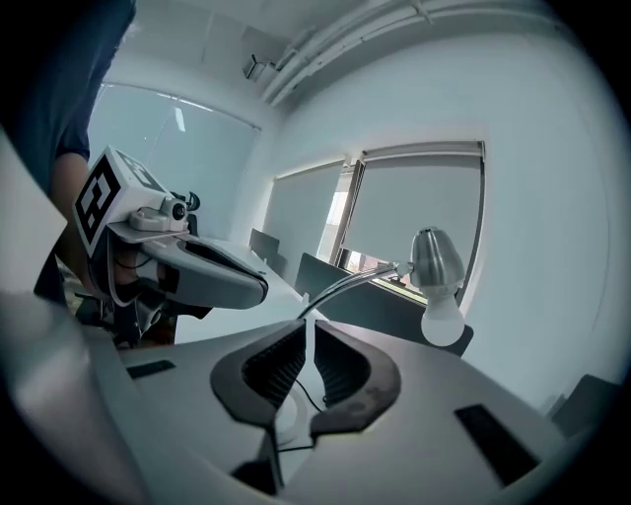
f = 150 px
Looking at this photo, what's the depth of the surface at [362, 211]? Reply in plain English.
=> From the lens, the surface at [362, 211] is about 91.3 cm away.
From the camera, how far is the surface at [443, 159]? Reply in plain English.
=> In this image, the depth of the surface at [443, 159] is roughly 56.0 cm.
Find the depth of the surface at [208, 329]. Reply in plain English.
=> The range from the camera to the surface at [208, 329] is 39.4 cm.
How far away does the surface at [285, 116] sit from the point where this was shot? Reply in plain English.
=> Measured from the camera, the surface at [285, 116] is 181.3 cm away.
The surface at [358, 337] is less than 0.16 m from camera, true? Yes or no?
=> Yes
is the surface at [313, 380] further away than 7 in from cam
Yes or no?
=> Yes
